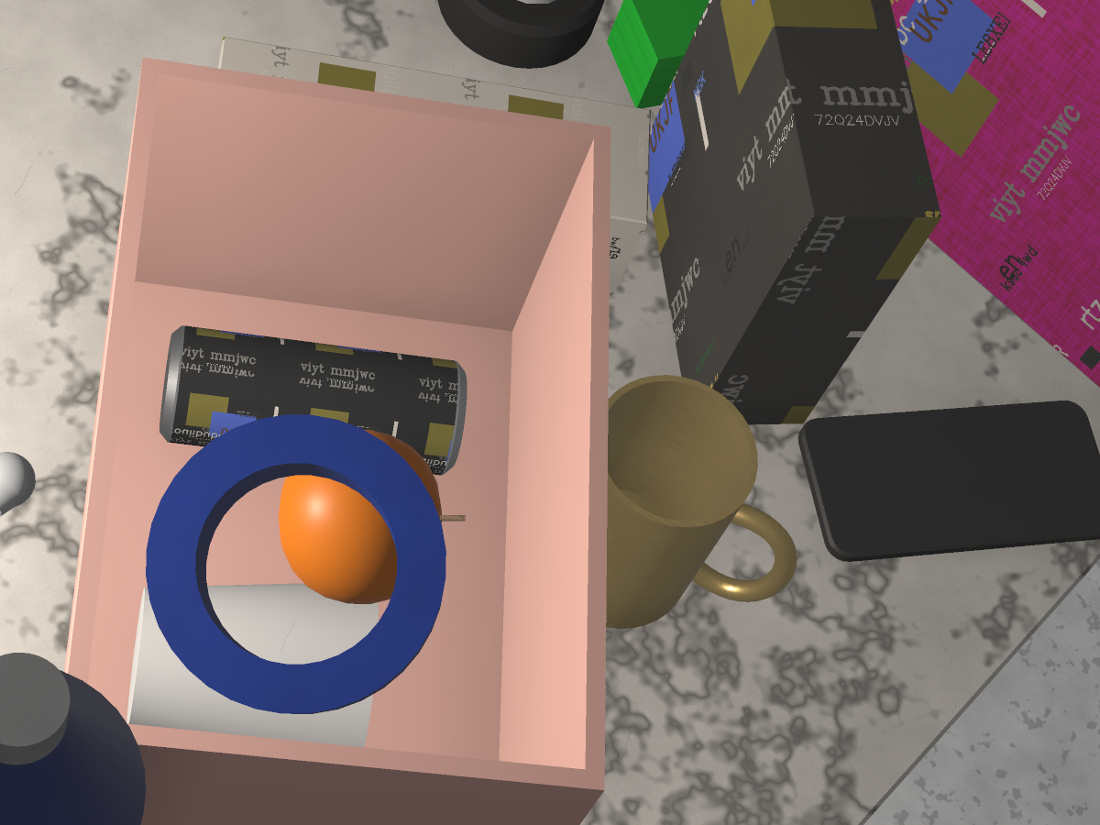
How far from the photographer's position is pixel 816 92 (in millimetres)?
1075

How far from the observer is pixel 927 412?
4.045 feet

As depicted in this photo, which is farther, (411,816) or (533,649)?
(533,649)

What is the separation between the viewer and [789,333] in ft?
3.725

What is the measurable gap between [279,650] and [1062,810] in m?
1.021

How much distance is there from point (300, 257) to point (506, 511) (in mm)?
152

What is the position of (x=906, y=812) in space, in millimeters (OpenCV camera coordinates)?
(265, 298, 1853)

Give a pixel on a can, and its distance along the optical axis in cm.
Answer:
(310, 382), 110.9 cm

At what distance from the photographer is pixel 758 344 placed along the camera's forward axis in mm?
1141

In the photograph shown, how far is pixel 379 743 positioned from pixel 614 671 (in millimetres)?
117

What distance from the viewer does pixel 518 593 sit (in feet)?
3.627

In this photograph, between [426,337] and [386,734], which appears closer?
[386,734]

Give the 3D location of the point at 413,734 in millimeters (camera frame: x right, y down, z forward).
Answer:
(-60, 142, 1098)

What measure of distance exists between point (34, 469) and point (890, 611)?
1.329ft

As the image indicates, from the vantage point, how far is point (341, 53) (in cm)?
126.6

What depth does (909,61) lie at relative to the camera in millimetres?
1549

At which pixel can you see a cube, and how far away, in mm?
(653,44), 1257 mm

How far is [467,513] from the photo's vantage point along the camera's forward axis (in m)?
1.156

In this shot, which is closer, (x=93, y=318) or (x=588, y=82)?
(x=93, y=318)
